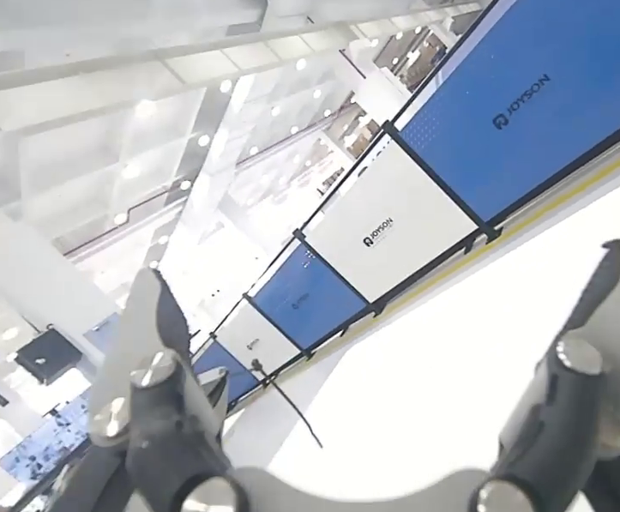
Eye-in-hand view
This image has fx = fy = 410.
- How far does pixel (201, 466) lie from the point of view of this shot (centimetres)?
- Approx. 6.9 centimeters.
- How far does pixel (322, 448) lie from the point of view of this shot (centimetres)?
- Approx. 60.9 centimeters.
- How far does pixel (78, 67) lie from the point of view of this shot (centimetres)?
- Approx. 494.7 centimeters.
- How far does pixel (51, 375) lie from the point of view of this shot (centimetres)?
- Approx. 426.4 centimeters.
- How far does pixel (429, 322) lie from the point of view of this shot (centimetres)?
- Approx. 62.3 centimeters.
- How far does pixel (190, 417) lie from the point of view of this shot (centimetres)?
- Approx. 7.9 centimeters.
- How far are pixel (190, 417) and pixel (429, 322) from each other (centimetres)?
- Approx. 59.6 centimeters.
